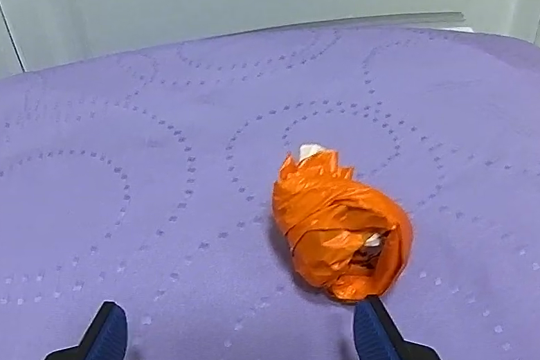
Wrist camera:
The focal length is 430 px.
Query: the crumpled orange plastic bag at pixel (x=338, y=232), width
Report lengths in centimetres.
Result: 5.4 cm
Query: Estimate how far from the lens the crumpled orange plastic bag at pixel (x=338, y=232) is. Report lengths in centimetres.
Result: 13.2 cm
